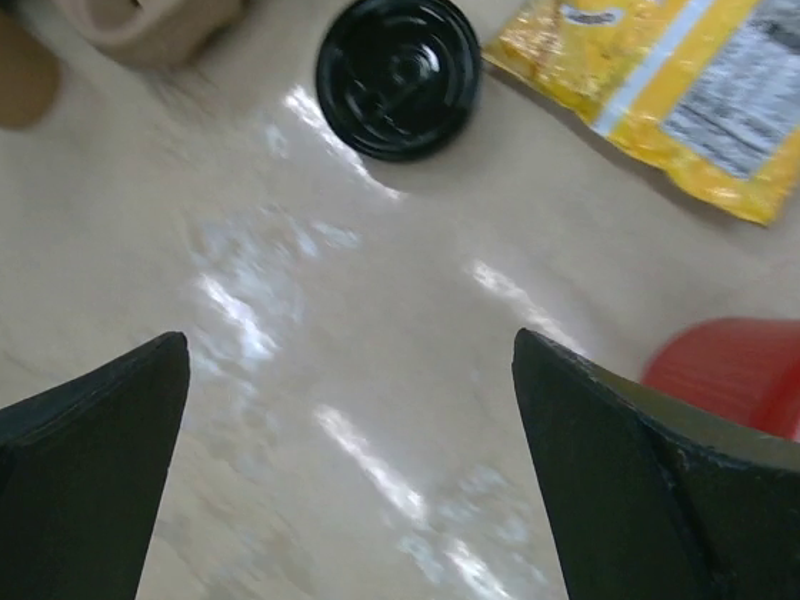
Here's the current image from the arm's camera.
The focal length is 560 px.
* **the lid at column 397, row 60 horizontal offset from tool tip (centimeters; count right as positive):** +2.5
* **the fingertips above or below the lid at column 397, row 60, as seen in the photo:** below
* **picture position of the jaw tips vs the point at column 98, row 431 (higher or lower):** higher
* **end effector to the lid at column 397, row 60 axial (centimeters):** 21.1
